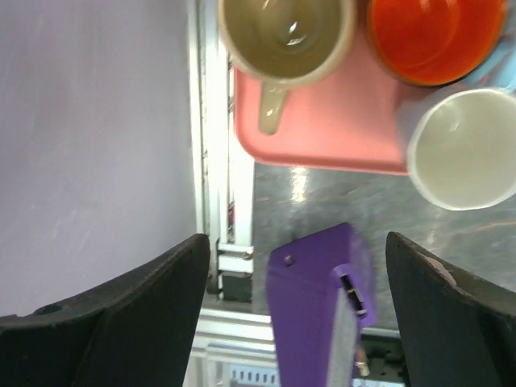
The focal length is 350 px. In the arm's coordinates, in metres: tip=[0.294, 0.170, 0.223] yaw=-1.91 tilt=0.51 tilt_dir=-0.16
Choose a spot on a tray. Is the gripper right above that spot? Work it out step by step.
Tray: pixel (336, 135)
Where the gripper would land: (318, 135)
Offset right in the image ≈ 0.018 m
Offset up in the image ≈ 0.000 m
Image right, in the arm's axes = (cos(yaw), sin(yaw)) = (cos(-1.91), sin(-1.91)) = (-0.333, -0.943)
Image up, in the arm's axes = (-sin(yaw), cos(yaw)) = (0.943, -0.333)
Move = offset right * image right + offset up * image up = 0.018 * (-0.333, -0.943) + 0.000 * (0.943, -0.333) = (-0.006, -0.017) m
New position = tip + move = (0.294, 0.170) + (-0.006, -0.017) = (0.288, 0.153) m
Length of the move = sqrt((-0.006)^2 + (-0.017)^2) = 0.018 m
Lined up (within 0.02 m)? 0.018 < 0.02, so yes
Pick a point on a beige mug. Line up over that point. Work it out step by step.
Beige mug: pixel (286, 36)
Where the gripper would land: (318, 135)
Offset right in the image ≈ -0.029 m
Offset up in the image ≈ 0.088 m
Image right, in the arm's axes = (cos(yaw), sin(yaw)) = (cos(-1.91), sin(-1.91)) = (-0.333, -0.943)
Image up, in the arm's axes = (-sin(yaw), cos(yaw)) = (0.943, -0.333)
Move = offset right * image right + offset up * image up = -0.029 * (-0.333, -0.943) + 0.088 * (0.943, -0.333) = (0.093, -0.002) m
New position = tip + move = (0.294, 0.170) + (0.093, -0.002) = (0.387, 0.168) m
Length of the move = sqrt(0.093^2 + (-0.002)^2) = 0.093 m
Already lined up (within 0.02 m)? 0.093 >= 0.02, so no
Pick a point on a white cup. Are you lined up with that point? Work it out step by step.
White cup: pixel (472, 129)
Where the gripper would land: (318, 135)
Offset right in the image ≈ 0.115 m
Offset up in the image ≈ 0.024 m
Image right, in the arm's axes = (cos(yaw), sin(yaw)) = (cos(-1.91), sin(-1.91)) = (-0.333, -0.943)
Image up, in the arm's axes = (-sin(yaw), cos(yaw)) = (0.943, -0.333)
Move = offset right * image right + offset up * image up = 0.115 * (-0.333, -0.943) + 0.024 * (0.943, -0.333) = (-0.016, -0.116) m
New position = tip + move = (0.294, 0.170) + (-0.016, -0.116) = (0.278, 0.054) m
Length of the move = sqrt((-0.016)^2 + (-0.116)^2) = 0.117 m
Lined up (within 0.02 m)? 0.117 >= 0.02, so no
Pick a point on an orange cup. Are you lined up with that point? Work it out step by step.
Orange cup: pixel (434, 36)
Where the gripper would land: (318, 135)
Offset right in the image ≈ 0.098 m
Offset up in the image ≈ 0.088 m
Image right, in the arm's axes = (cos(yaw), sin(yaw)) = (cos(-1.91), sin(-1.91)) = (-0.333, -0.943)
Image up, in the arm's axes = (-sin(yaw), cos(yaw)) = (0.943, -0.333)
Move = offset right * image right + offset up * image up = 0.098 * (-0.333, -0.943) + 0.088 * (0.943, -0.333) = (0.050, -0.122) m
New position = tip + move = (0.294, 0.170) + (0.050, -0.122) = (0.344, 0.048) m
Length of the move = sqrt(0.050^2 + (-0.122)^2) = 0.132 m
Lined up (within 0.02 m)? 0.132 >= 0.02, so no
